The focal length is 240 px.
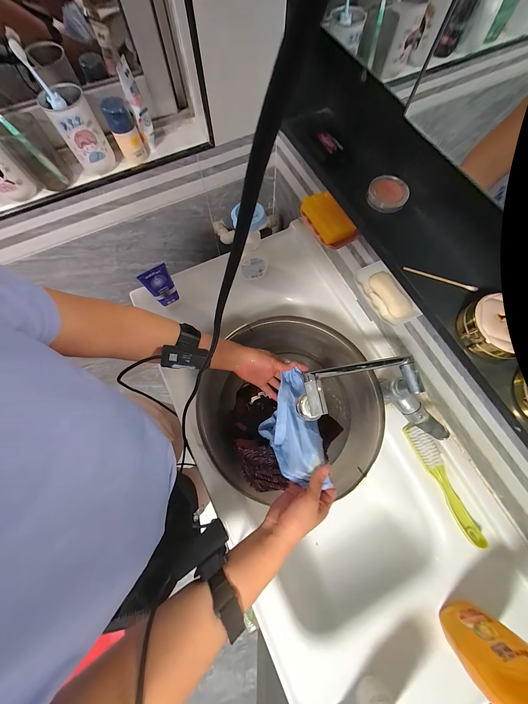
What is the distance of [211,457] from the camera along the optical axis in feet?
1.664

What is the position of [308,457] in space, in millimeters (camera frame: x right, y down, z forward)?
(76, 179, 415)

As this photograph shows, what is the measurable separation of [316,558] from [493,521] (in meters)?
0.372

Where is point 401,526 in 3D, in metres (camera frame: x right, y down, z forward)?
(0.300, 0.380, 0.534)

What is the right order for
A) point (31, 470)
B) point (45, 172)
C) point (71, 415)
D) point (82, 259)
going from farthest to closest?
point (82, 259), point (45, 172), point (71, 415), point (31, 470)

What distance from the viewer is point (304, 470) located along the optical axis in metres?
0.408

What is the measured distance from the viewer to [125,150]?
536 millimetres

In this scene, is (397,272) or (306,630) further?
(306,630)

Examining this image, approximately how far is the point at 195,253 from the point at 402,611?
3.398ft

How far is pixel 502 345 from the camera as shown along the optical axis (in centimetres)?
26.3

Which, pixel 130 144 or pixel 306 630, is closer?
pixel 306 630

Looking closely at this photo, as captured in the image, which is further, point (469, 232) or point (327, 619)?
point (327, 619)

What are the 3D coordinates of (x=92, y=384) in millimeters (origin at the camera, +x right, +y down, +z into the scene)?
(-201, 38, 286)

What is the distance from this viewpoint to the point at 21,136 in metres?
0.459

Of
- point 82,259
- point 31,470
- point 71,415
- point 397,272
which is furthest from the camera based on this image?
point 82,259

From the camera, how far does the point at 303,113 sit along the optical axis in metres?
0.427

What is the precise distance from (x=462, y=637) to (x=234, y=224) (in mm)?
815

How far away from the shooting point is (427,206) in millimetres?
338

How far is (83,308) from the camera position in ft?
0.989

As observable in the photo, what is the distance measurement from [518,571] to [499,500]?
13.4cm

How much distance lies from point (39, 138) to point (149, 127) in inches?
8.33

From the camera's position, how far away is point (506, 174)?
18.66 inches

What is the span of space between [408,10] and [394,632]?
1298mm
